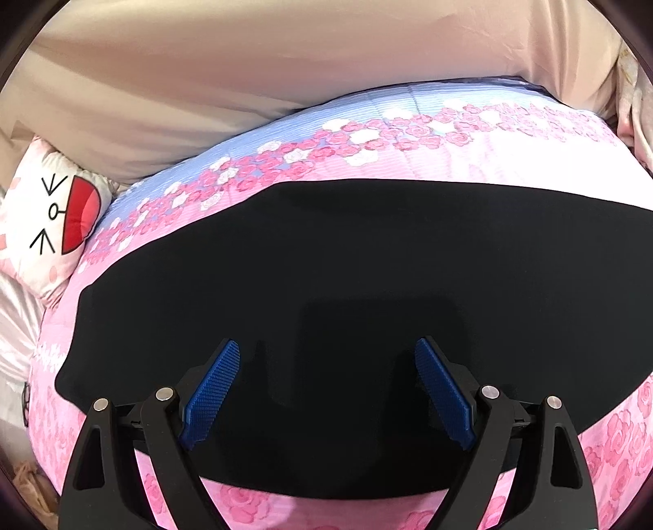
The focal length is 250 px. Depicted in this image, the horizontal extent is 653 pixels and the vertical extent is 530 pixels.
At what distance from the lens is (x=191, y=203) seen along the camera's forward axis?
30.5 centimetres

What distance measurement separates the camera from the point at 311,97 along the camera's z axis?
0.335 m

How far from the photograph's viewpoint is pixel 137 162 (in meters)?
0.387

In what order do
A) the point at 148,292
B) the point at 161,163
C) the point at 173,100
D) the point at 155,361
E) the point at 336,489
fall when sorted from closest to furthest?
the point at 336,489 → the point at 155,361 → the point at 148,292 → the point at 173,100 → the point at 161,163

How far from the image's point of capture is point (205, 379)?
0.265 ft

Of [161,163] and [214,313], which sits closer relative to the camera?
[214,313]

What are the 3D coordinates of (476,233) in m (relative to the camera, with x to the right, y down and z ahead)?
(0.099, -0.026, 0.146)

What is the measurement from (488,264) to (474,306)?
3.1 cm

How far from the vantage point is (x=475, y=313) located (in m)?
0.122

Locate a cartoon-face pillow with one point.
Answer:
[53, 216]

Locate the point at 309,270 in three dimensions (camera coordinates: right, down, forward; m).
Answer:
(-0.012, -0.001, 0.159)

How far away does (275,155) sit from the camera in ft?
1.017

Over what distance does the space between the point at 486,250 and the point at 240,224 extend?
0.184 m

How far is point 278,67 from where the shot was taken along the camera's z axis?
266 mm

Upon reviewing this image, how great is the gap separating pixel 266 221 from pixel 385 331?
121mm

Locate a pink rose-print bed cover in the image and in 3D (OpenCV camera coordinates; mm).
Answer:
(449,159), at (125, -117, 218)

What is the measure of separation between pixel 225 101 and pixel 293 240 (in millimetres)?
323

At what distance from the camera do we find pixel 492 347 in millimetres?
110

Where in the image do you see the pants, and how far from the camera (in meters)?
(367, 265), 0.152 meters

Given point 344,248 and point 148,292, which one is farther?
point 148,292
